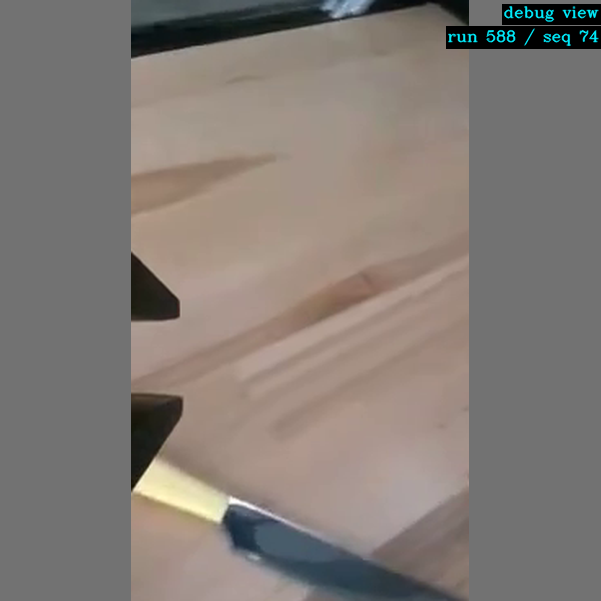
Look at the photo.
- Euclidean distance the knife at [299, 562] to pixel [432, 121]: 28.7 cm
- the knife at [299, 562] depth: 17.7 cm
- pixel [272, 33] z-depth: 39.1 cm
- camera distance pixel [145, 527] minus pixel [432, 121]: -18.4 cm
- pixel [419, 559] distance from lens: 18.9 cm
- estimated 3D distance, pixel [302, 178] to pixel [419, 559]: 19.7 cm
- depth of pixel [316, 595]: 17.5 cm
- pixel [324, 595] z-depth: 17.5 cm
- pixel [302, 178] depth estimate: 29.8 cm
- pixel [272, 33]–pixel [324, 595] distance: 36.6 cm
